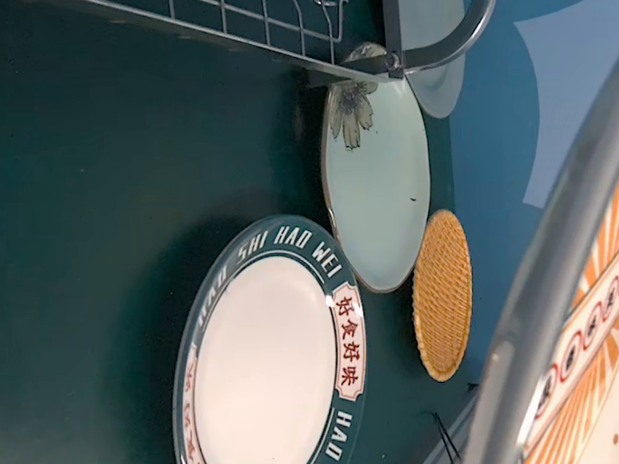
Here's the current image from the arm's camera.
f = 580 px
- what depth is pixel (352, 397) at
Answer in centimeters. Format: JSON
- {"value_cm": 45.8}
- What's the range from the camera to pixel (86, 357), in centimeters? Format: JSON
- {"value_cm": 29.2}
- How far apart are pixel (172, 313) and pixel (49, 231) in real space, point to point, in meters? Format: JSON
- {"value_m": 0.078}
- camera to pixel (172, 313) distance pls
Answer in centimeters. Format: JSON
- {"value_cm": 33.3}
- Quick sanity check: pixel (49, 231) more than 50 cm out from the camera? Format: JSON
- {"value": false}
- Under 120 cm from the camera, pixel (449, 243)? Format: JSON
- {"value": true}
